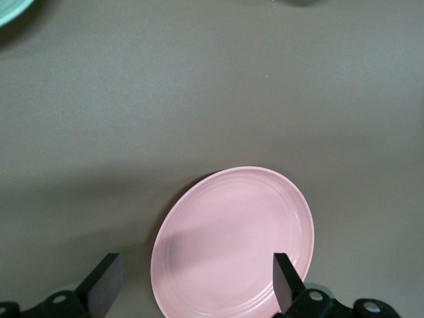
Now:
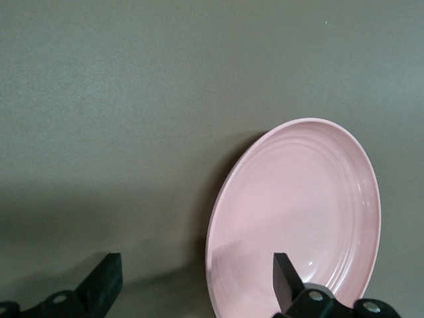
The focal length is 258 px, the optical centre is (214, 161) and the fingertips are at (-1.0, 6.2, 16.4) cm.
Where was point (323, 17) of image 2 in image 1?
[264, 71]
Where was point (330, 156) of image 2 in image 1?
[271, 193]
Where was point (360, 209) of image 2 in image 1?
[297, 233]
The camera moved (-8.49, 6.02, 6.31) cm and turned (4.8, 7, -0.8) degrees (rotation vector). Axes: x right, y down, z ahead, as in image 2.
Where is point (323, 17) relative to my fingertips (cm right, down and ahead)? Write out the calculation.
Match in image 1: (264, 71)
Lens distortion: small
Without the rotation = (264, 71) rotated by (-4.8, -7, 0.8) degrees = (232, 96)
Disparity in x = 232 - 323 = -91 px
Pixels from centre = 232 - 214 = 18 px
Depth = (focal length · move right - pixels from centre · move ahead) / disparity = (258 · (-8.49) - 18 · 6.31) / (-91) = (-2190.42 - 113.58) / (-91) = -2304 / (-91) = 25.3 cm
Right of the camera ≈ 10.9 cm
Down from the camera ≈ -14.3 cm
Offset = (right, down, depth) - fingertips = (10.9, -14.3, 25.3) - (-1.0, 6.2, 16.4) = (11.9, -20.5, 8.9) cm
Would the fingertips close on that exact spot? no
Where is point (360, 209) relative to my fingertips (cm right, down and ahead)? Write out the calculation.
Match in image 1: (297, 233)
Lens distortion: small
Without the rotation = (297, 233) rotated by (-4.8, -7, 0.8) degrees = (264, 255)
Disparity in x = 264 - 360 = -96 px
Pixels from centre = 264 - 214 = 50 px
Depth = (focal length · move right - pixels from centre · move ahead) / disparity = (258 · (-8.49) - 50 · 6.31) / (-96) = (-2190.42 - 315.5) / (-96) = -2505.92 / (-96) = 26.1 cm
Right of the camera ≈ 15.0 cm
Down from the camera ≈ 4.8 cm
Offset = (right, down, depth) - fingertips = (15.0, 4.8, 26.1) - (-1.0, 6.2, 16.4) = (16.0, -1.4, 9.7) cm
Would the fingertips close on that exact spot? no
